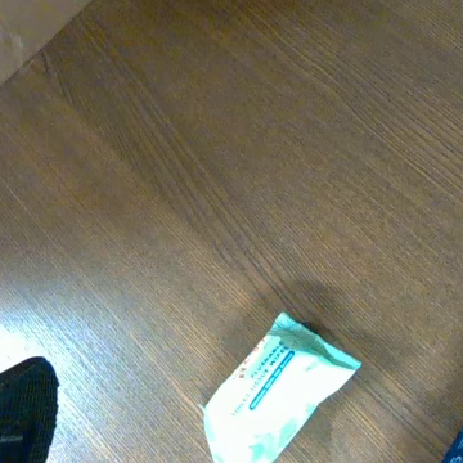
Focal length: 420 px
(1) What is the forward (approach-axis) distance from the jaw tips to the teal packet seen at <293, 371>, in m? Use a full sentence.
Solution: In the pointing direction, the distance still to close between the jaws and the teal packet seen at <293, 371> is 0.146m.
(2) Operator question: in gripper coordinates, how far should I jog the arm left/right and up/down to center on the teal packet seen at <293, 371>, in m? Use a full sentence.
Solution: To center the teal packet seen at <293, 371> on the tool axis, the gripper moves 0.003m to the right and 0.141m down.
